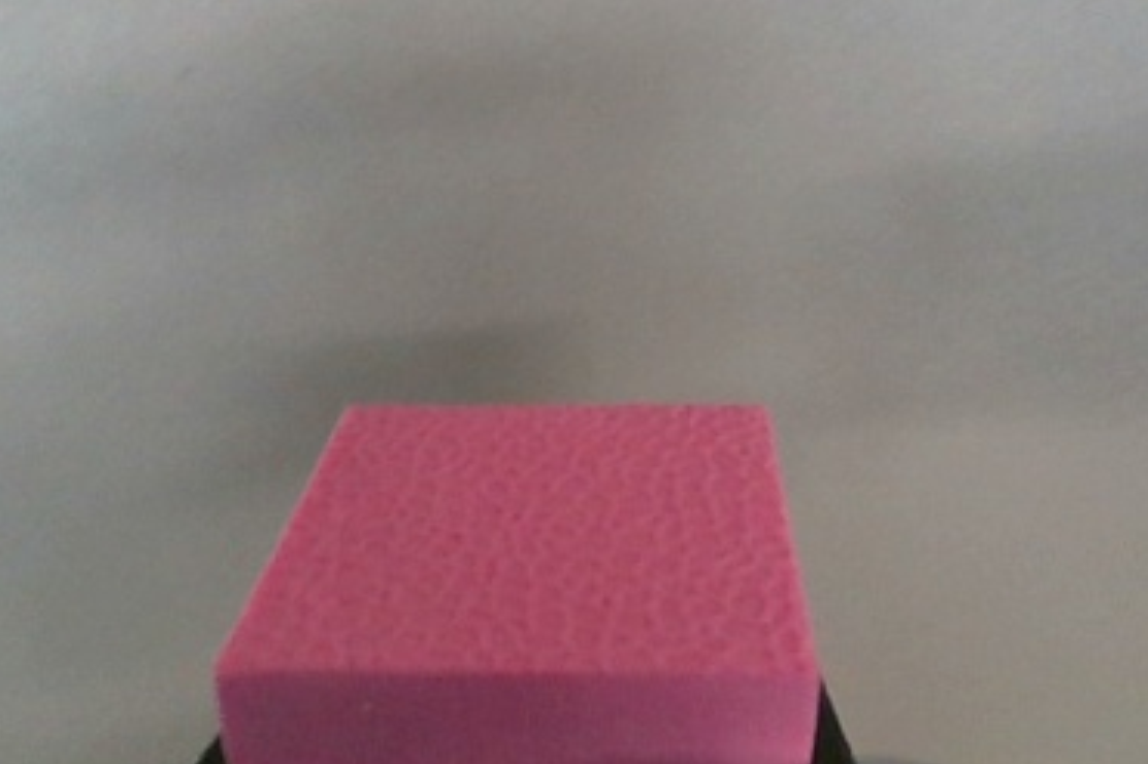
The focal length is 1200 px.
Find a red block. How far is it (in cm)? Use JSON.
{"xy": [515, 669], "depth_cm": 11.5}
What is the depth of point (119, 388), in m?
0.299
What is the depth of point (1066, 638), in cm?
30.3
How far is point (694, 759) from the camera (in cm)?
11.6
